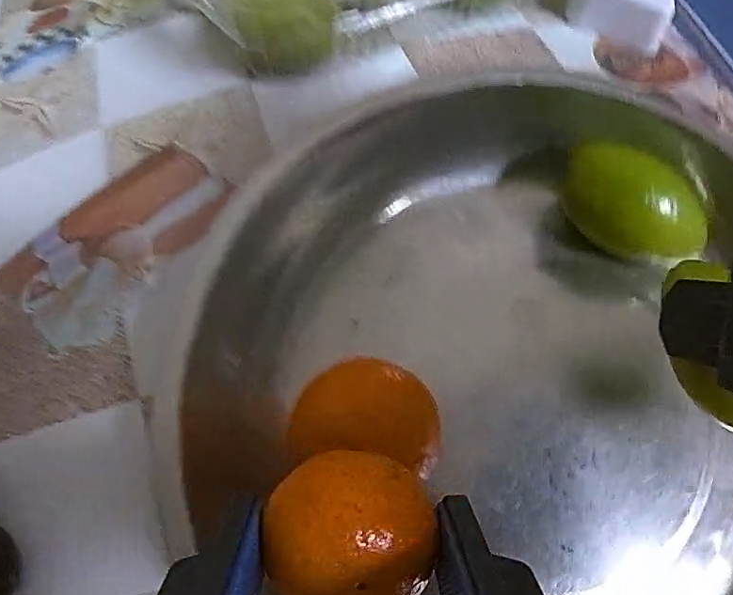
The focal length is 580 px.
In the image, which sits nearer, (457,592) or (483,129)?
(457,592)

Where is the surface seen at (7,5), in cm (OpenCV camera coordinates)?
(-21.4, -18.7, 27.2)

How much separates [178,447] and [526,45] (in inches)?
8.78

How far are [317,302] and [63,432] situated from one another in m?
0.10

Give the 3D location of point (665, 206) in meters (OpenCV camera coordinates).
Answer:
(0.098, -0.032, 0.170)

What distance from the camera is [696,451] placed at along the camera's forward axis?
168mm

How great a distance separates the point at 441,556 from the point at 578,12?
0.25 metres

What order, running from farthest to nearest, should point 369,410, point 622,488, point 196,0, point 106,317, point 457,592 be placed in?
1. point 196,0
2. point 106,317
3. point 622,488
4. point 369,410
5. point 457,592

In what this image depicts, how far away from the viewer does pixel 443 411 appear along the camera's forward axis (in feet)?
0.57

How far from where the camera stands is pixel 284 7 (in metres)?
0.20

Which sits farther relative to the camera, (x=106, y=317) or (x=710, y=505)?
(x=106, y=317)

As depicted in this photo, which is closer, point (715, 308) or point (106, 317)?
point (715, 308)

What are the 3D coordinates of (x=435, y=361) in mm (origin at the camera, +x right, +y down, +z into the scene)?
(22, 20, 181)

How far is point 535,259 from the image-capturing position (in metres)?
0.20

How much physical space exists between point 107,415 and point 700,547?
202 mm

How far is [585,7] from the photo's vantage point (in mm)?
237

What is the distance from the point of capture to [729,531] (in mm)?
156

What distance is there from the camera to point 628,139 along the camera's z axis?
0.637ft

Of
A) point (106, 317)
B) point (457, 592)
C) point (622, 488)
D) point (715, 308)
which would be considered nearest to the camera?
point (457, 592)

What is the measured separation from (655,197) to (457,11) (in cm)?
13.1

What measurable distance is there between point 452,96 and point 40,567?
21.0 cm

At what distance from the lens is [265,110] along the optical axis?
22.5cm

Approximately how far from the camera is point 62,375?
18.0 cm
